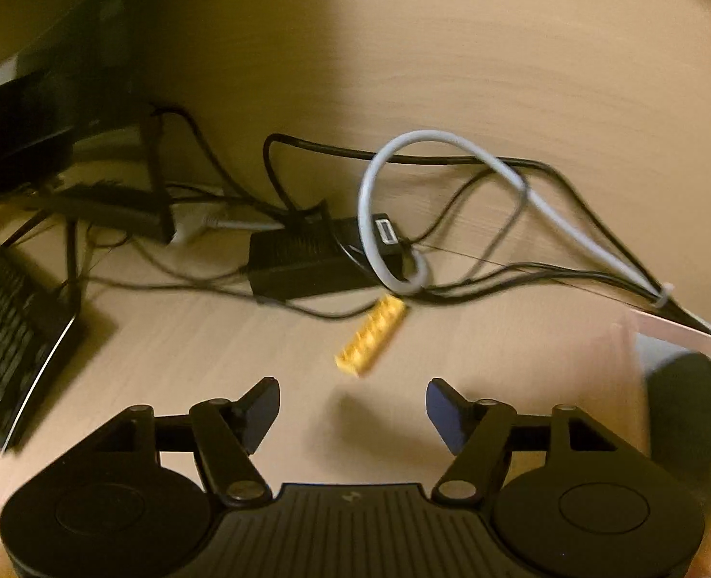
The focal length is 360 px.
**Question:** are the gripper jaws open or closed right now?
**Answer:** open

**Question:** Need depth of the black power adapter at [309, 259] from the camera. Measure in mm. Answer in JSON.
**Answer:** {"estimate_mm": 256}

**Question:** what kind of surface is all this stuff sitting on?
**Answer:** light wood-look desktop

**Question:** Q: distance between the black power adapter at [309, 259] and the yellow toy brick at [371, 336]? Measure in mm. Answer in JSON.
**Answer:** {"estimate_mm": 72}

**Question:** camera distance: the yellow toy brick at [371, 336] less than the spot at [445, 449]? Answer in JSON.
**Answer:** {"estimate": false}

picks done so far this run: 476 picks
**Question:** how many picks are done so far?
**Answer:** 476 picks

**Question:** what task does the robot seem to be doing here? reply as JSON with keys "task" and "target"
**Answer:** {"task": "reaching to pick up", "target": "yellow toy brick"}

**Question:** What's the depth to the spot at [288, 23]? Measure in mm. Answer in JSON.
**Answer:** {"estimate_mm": 215}

